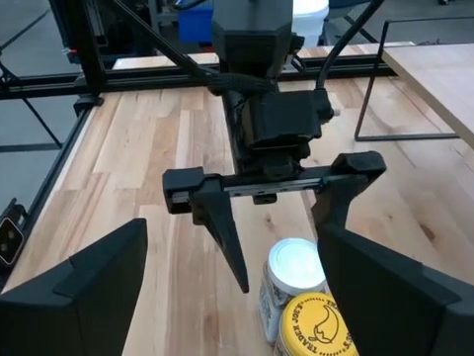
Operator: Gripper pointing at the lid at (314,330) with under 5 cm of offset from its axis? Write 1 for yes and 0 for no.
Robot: 0
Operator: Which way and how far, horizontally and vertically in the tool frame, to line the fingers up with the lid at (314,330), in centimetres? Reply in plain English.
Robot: You'd move 6 cm right and 10 cm down.
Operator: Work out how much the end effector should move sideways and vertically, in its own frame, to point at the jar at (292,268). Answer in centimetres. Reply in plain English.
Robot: It's 6 cm right and 9 cm down in the gripper's frame.
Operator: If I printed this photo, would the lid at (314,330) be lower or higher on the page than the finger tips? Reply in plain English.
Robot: In the photo, the lid at (314,330) appears lower than the finger tips.
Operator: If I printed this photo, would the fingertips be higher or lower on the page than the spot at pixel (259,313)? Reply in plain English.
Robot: In the photo, the fingertips appear higher than the spot at pixel (259,313).
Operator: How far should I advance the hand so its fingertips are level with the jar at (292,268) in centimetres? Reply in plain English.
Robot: Something like 10 cm.
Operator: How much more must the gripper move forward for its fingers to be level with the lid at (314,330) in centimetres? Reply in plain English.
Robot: 6 cm from the fingertips.
